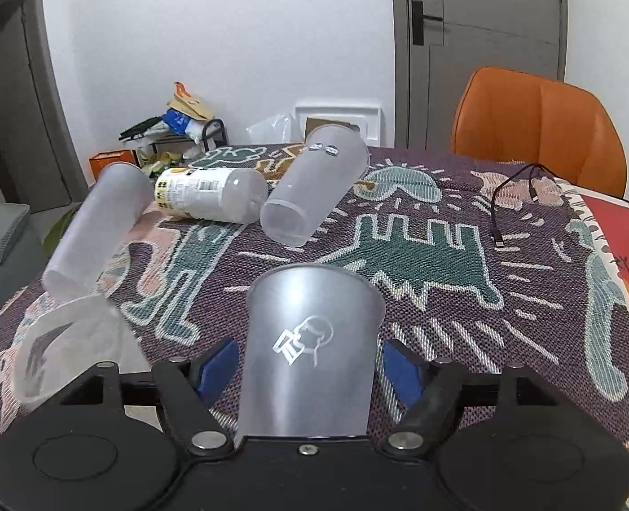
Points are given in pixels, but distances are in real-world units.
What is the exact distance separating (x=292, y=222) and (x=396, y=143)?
1.536 m

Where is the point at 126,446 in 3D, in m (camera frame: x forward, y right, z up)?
(0.048, -0.035, -0.035)

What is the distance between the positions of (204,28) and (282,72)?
0.555 meters

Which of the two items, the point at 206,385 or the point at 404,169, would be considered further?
the point at 404,169

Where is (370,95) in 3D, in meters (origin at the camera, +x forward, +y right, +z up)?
(1.568, 0.288, 0.820)

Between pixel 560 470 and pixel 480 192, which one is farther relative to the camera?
pixel 480 192

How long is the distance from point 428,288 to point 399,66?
151.9 cm

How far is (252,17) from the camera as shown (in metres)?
1.427

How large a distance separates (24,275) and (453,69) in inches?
88.23

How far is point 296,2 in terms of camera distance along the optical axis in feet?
4.388

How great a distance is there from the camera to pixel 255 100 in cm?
173.1

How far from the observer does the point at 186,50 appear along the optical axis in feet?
5.252

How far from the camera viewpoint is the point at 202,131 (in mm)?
1693

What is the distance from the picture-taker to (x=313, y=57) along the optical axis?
4.964 ft

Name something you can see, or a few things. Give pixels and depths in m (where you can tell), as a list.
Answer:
- grey logo cup (309, 349)
- patterned tablecloth (433, 254): 0.307 m

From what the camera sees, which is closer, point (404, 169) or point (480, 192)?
point (480, 192)

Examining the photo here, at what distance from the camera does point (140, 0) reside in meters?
1.395

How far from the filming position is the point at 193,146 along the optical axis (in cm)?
180.1
